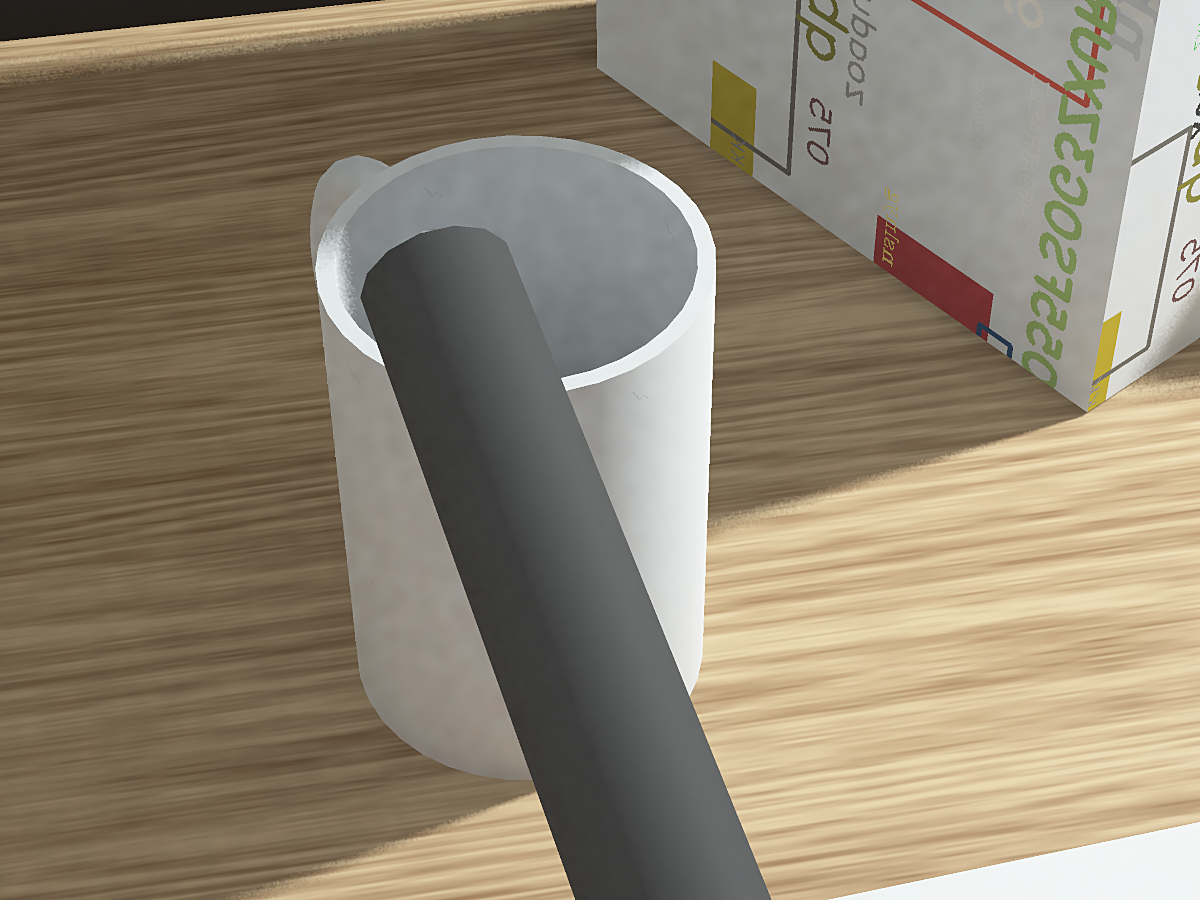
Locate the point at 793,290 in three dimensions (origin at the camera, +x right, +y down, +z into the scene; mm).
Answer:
(42, -35, 561)

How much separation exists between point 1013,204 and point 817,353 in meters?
0.055

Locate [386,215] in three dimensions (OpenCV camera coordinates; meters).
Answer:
(-0.037, -0.040, 0.439)

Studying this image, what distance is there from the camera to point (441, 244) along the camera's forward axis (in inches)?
13.52

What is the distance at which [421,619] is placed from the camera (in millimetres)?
442

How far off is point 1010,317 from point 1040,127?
0.050 m

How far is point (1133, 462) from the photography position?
523 mm

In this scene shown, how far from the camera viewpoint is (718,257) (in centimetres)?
56.9

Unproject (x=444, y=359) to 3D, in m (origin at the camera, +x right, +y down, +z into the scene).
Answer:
(-0.020, -0.012, 0.334)

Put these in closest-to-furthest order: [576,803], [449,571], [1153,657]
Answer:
1. [576,803]
2. [449,571]
3. [1153,657]

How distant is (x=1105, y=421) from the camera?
531 mm

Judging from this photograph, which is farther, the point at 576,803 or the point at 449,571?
the point at 449,571

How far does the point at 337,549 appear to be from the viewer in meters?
0.506

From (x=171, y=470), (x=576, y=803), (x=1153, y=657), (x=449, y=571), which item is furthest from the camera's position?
(x=171, y=470)

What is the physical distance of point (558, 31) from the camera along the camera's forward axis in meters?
0.631

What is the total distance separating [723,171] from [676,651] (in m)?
0.164

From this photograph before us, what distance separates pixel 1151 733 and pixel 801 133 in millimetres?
164

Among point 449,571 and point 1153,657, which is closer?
point 449,571

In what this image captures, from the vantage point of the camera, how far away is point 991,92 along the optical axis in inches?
20.01

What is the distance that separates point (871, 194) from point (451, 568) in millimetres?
170

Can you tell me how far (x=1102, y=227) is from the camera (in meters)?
0.501

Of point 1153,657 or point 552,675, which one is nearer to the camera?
point 552,675

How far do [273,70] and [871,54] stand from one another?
6.36 inches
